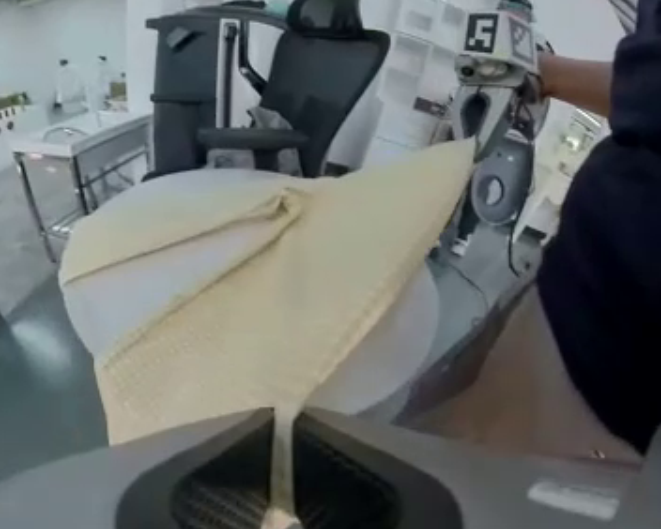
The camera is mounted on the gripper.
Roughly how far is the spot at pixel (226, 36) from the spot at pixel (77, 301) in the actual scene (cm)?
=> The distance is about 115.1 cm.
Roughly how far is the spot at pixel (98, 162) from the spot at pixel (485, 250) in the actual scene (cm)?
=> The distance is about 277.2 cm.
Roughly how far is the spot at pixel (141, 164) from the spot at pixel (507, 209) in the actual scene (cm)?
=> The distance is about 217.8 cm.
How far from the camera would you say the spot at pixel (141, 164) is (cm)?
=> Estimated at 155.6 cm.
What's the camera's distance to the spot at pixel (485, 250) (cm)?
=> 234.2 cm or so.
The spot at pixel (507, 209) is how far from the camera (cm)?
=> 138.9 cm or so.
